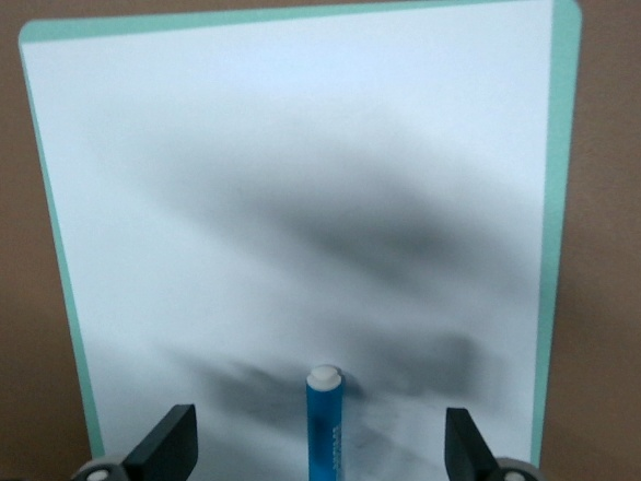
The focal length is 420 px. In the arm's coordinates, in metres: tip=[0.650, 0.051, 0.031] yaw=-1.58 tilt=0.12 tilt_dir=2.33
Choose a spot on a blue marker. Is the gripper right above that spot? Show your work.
Blue marker: pixel (324, 382)
Spot straight below the gripper: (331, 393)
Error right in the picture ≈ -0.004 m
Error up in the picture ≈ 0.003 m
Picture right, in the arm's axes = (cos(yaw), sin(yaw)) = (cos(-1.58), sin(-1.58)) = (-0.009, -1.000)
Picture up, in the arm's axes = (-sin(yaw), cos(yaw)) = (1.000, -0.009)
Move = error right × picture right + error up × picture up = -0.004 × (-0.009, -1.000) + 0.003 × (1.000, -0.009) = (0.003, 0.004) m
New position = tip + move = (0.650, 0.051) + (0.003, 0.004) = (0.653, 0.055) m
Length of the move = √(0.003² + 0.004²) = 0.005 m
Lined up (within 0.02 m)? 0.005 < 0.02, so yes
